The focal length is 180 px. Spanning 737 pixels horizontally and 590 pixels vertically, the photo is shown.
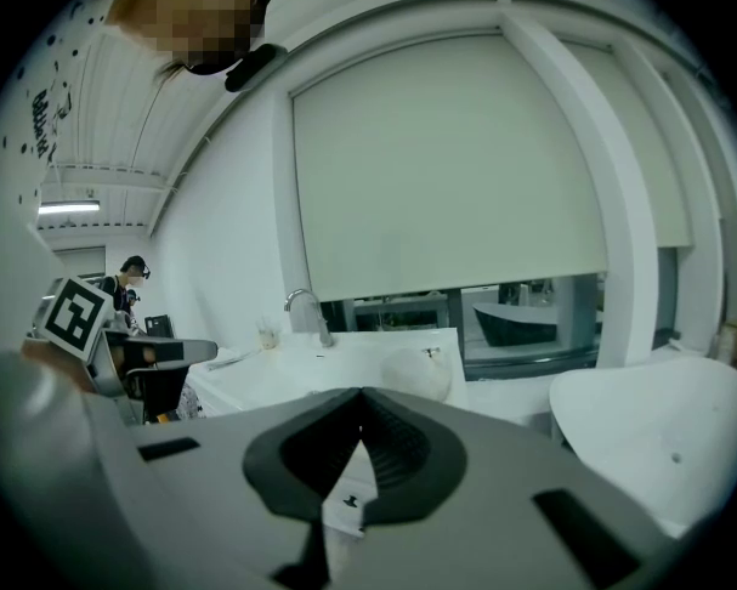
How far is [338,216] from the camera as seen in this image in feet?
2.97

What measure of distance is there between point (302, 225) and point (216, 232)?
75.1 centimetres

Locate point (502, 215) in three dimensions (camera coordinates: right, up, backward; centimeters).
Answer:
(55.4, 33.0, -63.6)

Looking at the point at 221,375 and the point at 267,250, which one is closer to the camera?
the point at 221,375

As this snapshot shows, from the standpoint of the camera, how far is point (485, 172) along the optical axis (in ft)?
2.06

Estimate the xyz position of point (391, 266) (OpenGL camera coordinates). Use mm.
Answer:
(107, 132, -841)

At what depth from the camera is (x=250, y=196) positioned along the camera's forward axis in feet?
2.96

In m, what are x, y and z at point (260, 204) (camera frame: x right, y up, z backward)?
(-0.603, 0.510, -0.880)

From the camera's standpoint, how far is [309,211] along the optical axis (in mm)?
969

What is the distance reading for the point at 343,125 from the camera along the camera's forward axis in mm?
821

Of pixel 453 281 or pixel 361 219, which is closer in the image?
pixel 453 281

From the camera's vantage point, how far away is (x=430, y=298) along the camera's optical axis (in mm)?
1387

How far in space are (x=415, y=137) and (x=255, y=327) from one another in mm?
1353

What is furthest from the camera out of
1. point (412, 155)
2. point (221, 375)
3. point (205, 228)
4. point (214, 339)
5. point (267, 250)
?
point (214, 339)

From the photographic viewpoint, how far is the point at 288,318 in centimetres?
89.5

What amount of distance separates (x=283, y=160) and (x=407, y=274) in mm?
981

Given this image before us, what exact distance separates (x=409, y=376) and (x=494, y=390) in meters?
0.71

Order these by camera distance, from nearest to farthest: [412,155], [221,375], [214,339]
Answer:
1. [221,375]
2. [412,155]
3. [214,339]

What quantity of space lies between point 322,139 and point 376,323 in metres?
1.37

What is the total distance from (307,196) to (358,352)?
90.0cm

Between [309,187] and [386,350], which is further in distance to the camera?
[309,187]

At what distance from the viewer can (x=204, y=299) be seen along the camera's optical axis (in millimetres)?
1285

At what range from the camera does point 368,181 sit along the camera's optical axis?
82.1 cm
